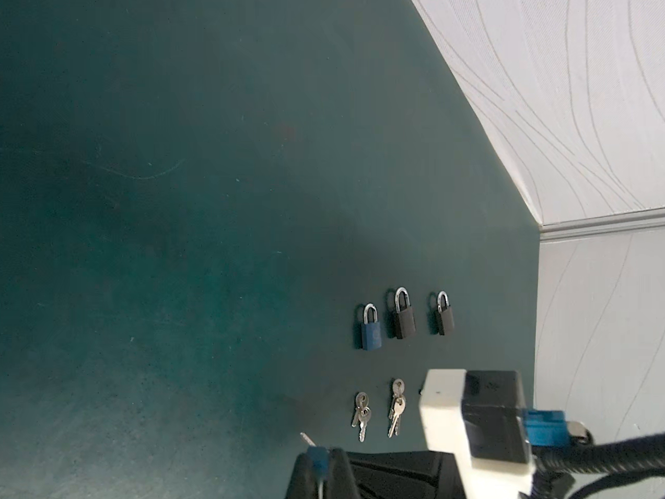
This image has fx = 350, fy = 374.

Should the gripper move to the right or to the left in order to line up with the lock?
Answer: Right.
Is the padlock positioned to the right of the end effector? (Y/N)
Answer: Y.
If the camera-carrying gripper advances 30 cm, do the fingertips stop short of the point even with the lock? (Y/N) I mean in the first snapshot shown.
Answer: N.
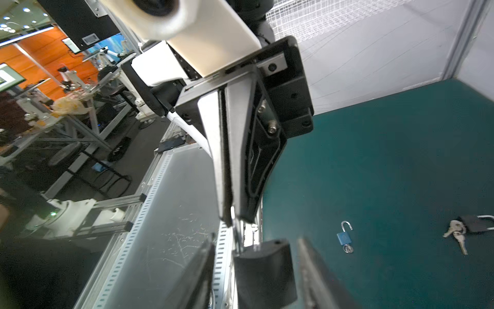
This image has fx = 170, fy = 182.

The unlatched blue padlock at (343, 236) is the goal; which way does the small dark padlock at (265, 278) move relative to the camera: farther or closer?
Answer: Farther.
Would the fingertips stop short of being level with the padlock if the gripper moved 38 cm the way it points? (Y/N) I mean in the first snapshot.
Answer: N.
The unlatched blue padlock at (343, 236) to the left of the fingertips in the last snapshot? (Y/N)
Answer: N.
